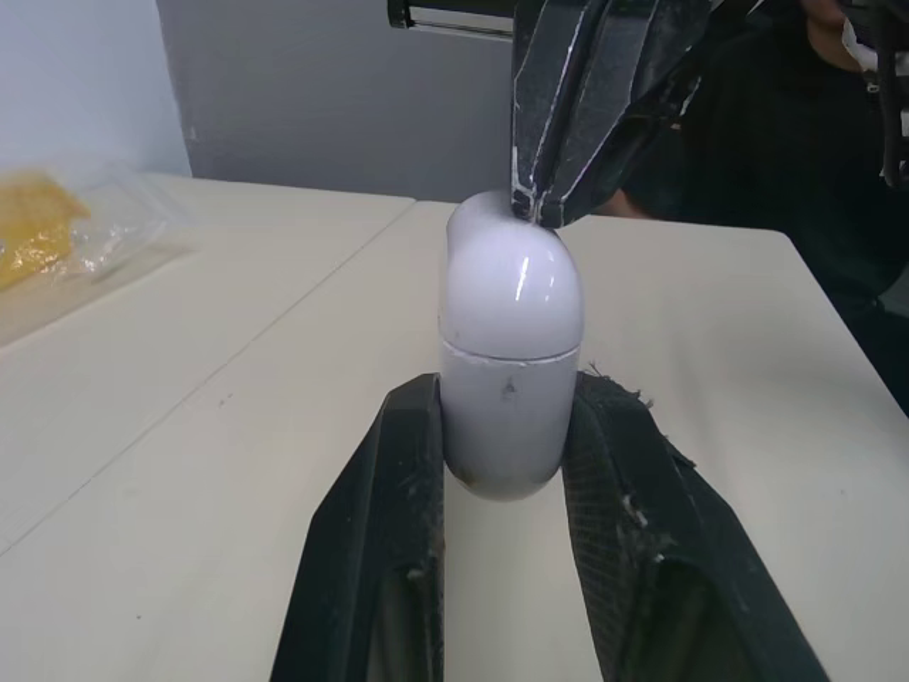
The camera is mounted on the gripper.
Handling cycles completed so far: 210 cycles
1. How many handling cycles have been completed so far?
210 cycles
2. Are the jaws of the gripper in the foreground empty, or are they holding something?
They are holding something.
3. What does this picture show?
The picture shows a glossy white rounded case held between dark gripper fingers over a pale table, with another dark gripper touching it from above.
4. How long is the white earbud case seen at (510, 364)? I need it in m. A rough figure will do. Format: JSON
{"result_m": 0.04}
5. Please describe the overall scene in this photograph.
Dark gripper fingers in the foreground hold a small, glossy white object with rounded ends above a pale tabletop, while a second dark gripper touches it from above. A clear plastic bag with yellow contents lies on the left side of the table. A person in dark clothing is partly visible in the background on the right.
